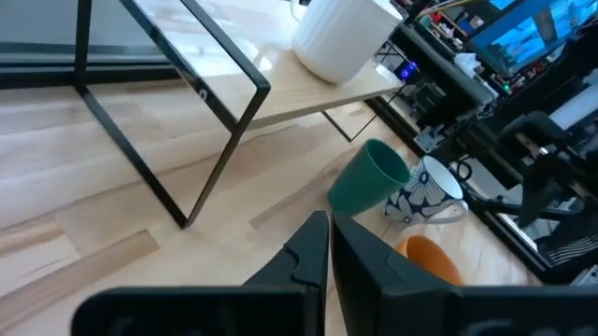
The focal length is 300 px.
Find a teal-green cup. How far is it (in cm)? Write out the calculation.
Position in the image: (375, 175)
Opposite edges: (346, 165), (385, 198)
Size in pixels = sqrt((385 - 346)^2 + (198 - 165)^2) = 51 px
Real size: about 6.4 cm
Distance from the camera = focal length * real size / size in pixels = 300 * 6.4 / 51 = 37.6 cm
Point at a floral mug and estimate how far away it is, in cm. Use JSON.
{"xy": [431, 192], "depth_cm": 43.8}
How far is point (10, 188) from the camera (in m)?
0.218
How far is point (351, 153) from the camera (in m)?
0.475
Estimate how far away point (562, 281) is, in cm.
64.8
